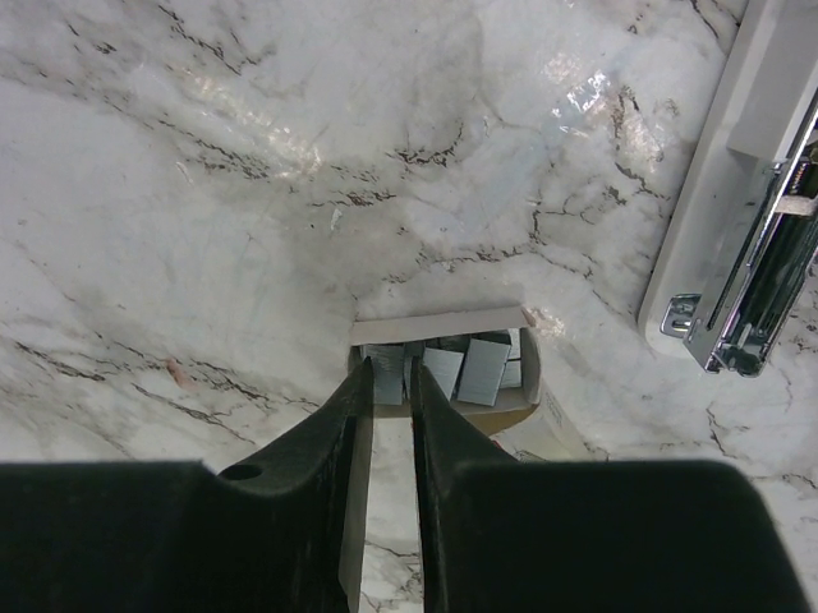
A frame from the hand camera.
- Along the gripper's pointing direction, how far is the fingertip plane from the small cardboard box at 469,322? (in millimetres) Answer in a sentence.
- Along where the gripper points, the separation between its tips and the small cardboard box at 469,322 is 16 mm.
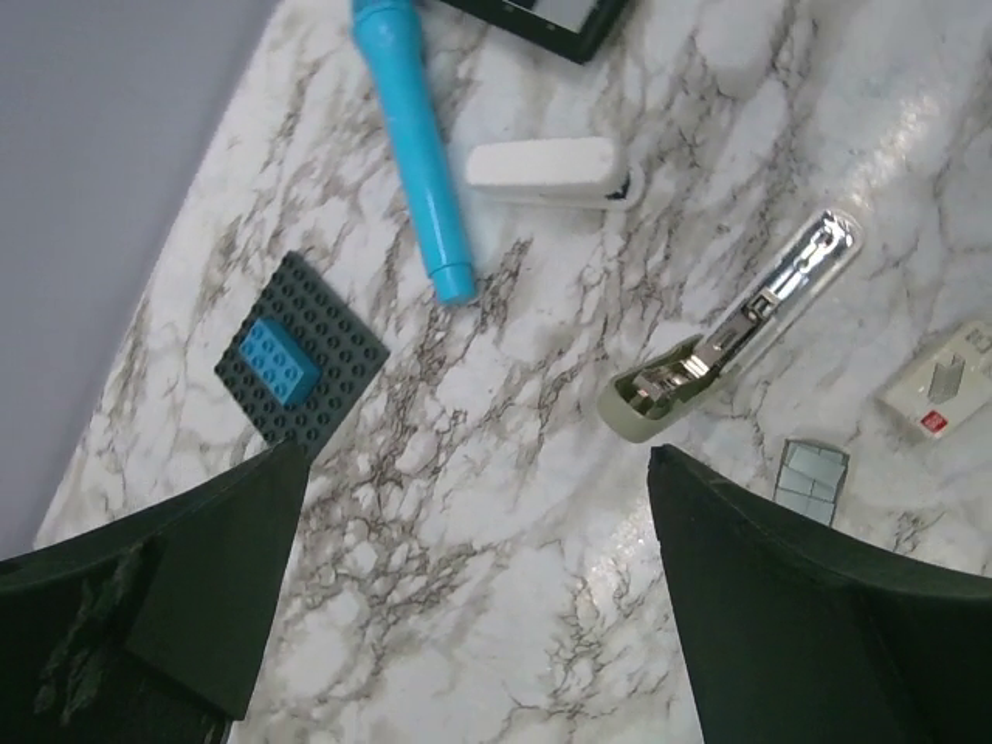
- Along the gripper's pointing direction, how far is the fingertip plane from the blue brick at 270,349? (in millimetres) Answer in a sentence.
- Along where the gripper points, the separation between its tips and the blue brick at 270,349 is 226 mm.
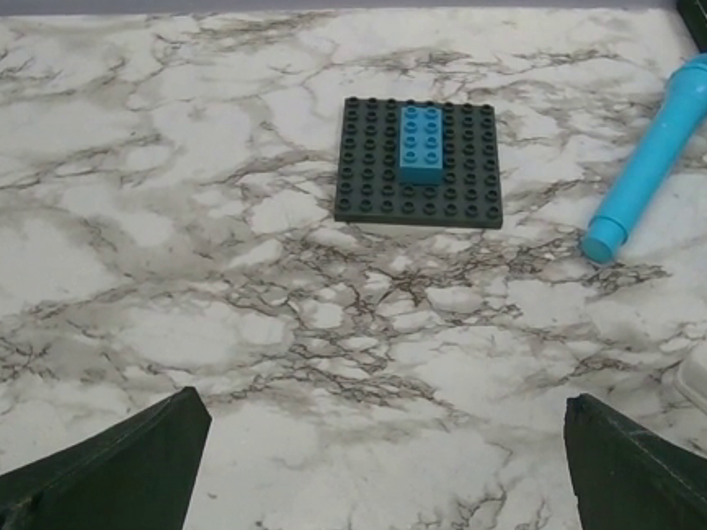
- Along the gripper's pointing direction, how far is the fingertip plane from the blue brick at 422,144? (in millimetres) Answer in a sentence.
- Along where the gripper points, the separation between its tips and the blue brick at 422,144 is 340 mm.
